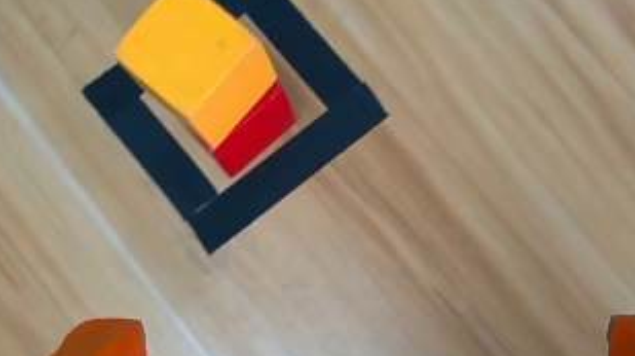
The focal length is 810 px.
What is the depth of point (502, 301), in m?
0.348
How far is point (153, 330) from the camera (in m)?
0.359
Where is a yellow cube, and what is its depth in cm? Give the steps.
Location: (190, 52)
Edges: (146, 11), (249, 108)
Span in the image = √((249 − 146)² + (108 − 11)²) = 141 px
Physical span ≈ 5.1 cm
Depth = focal length × physical span ÷ span in the image = 810 × 5.1 ÷ 141 = 29.3 cm
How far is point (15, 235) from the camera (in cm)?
37.0
